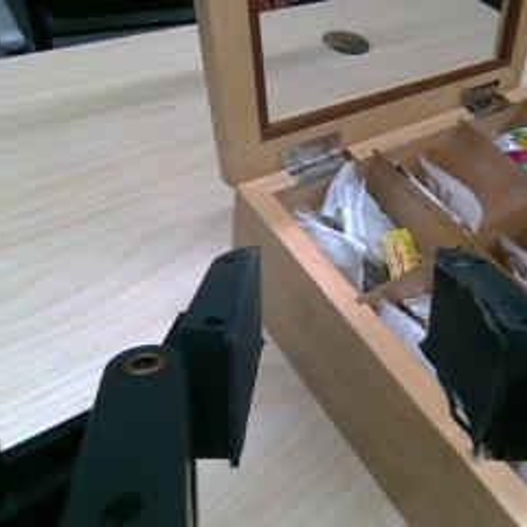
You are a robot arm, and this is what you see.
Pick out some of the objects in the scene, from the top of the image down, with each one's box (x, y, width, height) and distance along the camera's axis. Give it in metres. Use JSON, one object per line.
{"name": "white paper packet", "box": [419, 154, 64, 79], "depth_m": 0.261}
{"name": "white paper packet", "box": [318, 160, 79, 108], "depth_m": 0.227}
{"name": "white paper packet", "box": [292, 206, 75, 86], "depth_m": 0.208}
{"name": "yellow packet", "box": [382, 228, 35, 51], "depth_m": 0.227}
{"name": "white paper packet", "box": [375, 301, 62, 79], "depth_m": 0.190}

